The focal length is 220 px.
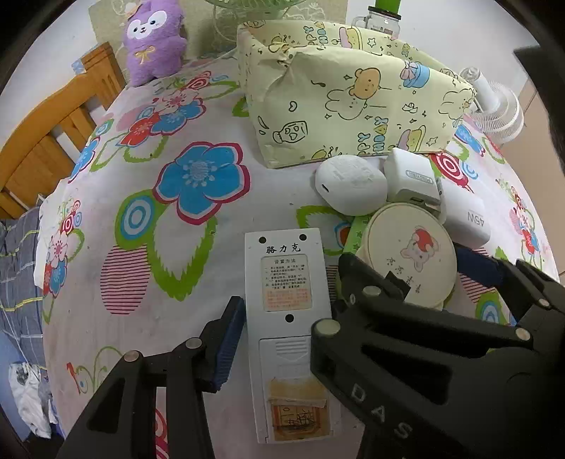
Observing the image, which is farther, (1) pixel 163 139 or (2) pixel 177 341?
(1) pixel 163 139

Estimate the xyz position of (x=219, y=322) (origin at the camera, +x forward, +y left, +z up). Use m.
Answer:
(0.088, 0.029, -0.033)

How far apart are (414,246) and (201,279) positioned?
138 millimetres

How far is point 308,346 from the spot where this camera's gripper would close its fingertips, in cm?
3.8

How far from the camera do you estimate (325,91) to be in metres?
0.103

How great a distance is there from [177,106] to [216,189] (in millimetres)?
178

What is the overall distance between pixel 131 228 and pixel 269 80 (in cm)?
15.0

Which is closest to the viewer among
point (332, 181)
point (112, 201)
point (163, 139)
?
point (332, 181)

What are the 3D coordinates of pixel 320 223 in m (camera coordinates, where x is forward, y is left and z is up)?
(0.148, -0.024, 0.016)

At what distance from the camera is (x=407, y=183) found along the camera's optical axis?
13.5 cm

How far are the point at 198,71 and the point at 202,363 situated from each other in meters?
0.432

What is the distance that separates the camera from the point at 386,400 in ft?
0.127

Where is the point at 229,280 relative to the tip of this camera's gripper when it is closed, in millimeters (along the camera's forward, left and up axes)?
(1, 35, 14)

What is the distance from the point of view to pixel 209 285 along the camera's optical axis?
0.130m

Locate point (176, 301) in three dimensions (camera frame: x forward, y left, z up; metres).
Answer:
(0.125, 0.071, -0.035)

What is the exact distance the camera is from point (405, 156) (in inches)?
5.74

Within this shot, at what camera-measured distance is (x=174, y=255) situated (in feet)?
0.452

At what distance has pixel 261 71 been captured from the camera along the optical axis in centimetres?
8.8

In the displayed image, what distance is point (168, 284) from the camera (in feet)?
0.425

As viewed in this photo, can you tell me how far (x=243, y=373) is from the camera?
11.0 cm

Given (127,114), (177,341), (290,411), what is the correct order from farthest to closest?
1. (127,114)
2. (177,341)
3. (290,411)

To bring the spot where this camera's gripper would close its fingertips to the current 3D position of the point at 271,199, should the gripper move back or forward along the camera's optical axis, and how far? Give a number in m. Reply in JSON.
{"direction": "forward", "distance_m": 0.025}

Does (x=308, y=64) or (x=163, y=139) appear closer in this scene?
(x=308, y=64)

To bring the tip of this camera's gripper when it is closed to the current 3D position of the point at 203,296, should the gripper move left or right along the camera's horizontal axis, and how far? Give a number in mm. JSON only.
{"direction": "left", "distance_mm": 51}

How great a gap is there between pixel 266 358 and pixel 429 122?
21.4 cm

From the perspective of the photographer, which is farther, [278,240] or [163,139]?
[163,139]

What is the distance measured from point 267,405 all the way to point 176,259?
4.26 inches
